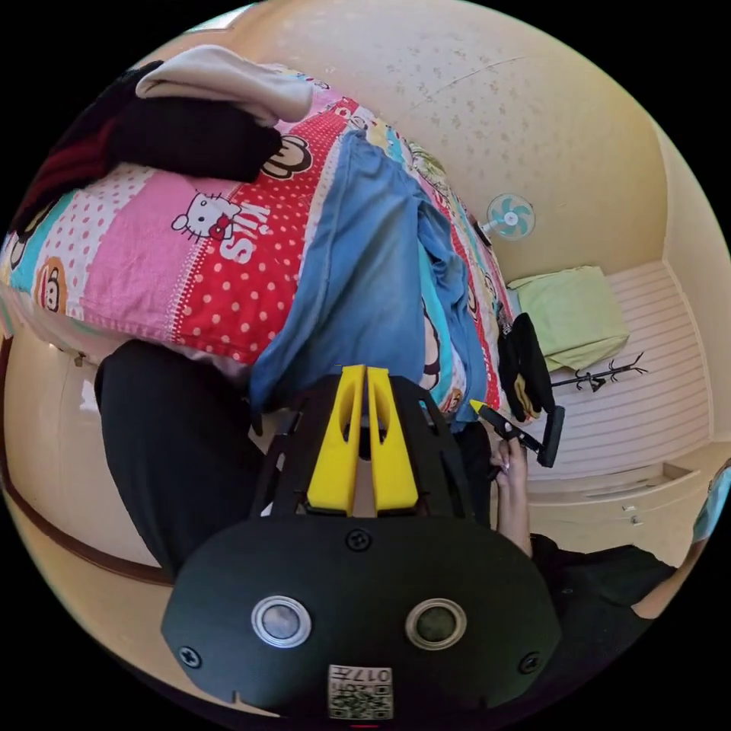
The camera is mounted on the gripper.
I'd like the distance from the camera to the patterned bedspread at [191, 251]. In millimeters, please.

approx. 145 mm

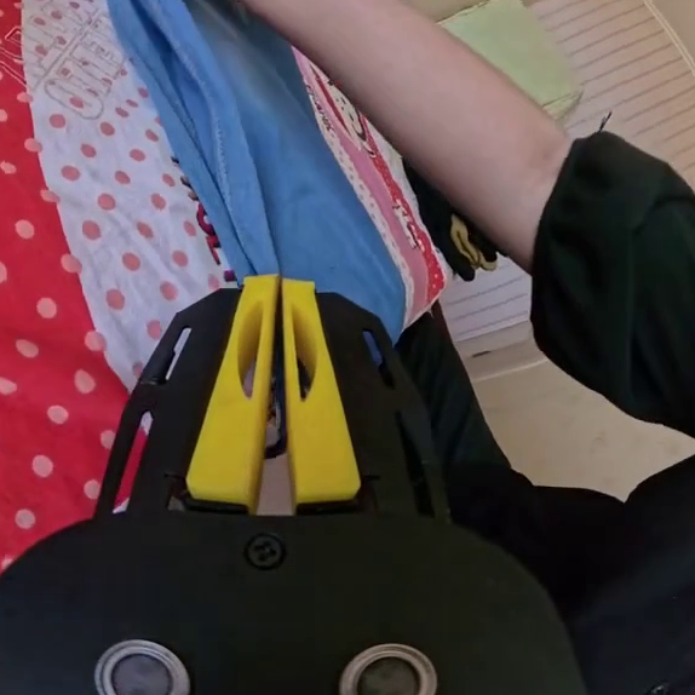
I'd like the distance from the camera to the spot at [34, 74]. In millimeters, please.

approx. 84 mm

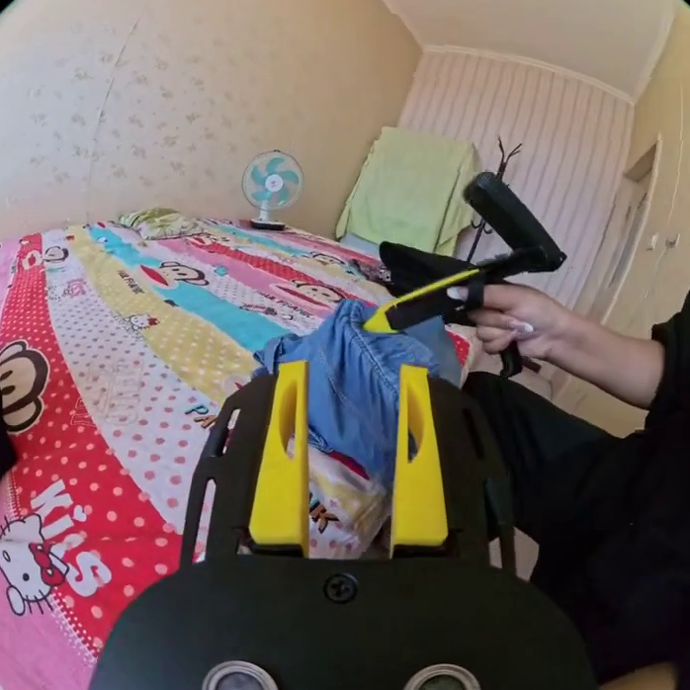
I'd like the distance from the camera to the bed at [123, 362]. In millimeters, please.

approx. 293 mm

